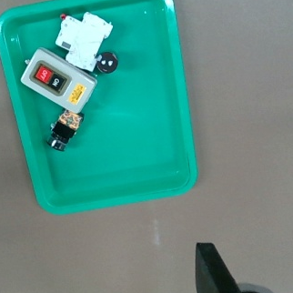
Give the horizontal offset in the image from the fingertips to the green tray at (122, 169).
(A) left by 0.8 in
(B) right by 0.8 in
B
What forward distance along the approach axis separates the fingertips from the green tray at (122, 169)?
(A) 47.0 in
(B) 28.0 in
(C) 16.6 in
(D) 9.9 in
C
